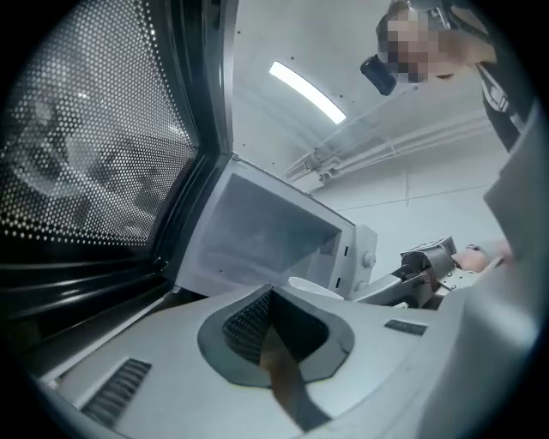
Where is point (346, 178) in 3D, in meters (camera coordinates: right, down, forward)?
(1.678, -1.002, 2.766)

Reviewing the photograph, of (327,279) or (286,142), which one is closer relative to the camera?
(327,279)

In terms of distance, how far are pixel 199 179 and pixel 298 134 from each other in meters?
3.21

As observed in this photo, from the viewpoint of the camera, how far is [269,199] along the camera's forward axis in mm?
255

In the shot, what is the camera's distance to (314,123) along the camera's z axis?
7.348 feet

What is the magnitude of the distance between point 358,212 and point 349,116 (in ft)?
5.98

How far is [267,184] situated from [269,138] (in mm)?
3451

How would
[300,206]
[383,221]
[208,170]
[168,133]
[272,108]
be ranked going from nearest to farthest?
[168,133] → [208,170] → [300,206] → [383,221] → [272,108]

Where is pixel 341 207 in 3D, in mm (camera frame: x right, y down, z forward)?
(1396, -275, 2533)

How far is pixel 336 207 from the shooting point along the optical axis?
2657mm

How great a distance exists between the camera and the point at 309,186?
339.6 centimetres

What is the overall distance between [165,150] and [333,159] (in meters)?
3.06

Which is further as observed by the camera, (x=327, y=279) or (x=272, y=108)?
(x=272, y=108)

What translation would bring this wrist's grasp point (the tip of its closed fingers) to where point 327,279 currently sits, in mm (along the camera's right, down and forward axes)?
(115, 85, 168)

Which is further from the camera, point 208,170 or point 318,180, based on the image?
point 318,180

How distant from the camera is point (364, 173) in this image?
2.36 meters

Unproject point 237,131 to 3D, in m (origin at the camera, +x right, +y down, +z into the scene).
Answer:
(-1.036, -2.453, 3.064)

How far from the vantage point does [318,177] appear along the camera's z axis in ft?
9.80

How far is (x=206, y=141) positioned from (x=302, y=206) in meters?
0.20

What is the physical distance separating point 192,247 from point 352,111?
9.730 feet

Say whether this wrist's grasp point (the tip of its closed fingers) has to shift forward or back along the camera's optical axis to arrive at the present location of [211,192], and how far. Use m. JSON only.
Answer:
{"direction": "forward", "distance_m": 0.074}

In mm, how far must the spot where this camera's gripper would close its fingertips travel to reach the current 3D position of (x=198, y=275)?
147

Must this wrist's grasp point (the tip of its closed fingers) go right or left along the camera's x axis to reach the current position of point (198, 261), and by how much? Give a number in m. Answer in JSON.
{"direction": "left", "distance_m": 0.131}

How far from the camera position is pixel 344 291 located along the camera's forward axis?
10.29 inches

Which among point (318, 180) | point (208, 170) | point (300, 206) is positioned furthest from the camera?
point (318, 180)

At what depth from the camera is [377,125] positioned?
173.3 centimetres

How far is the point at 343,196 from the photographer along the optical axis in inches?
102.90
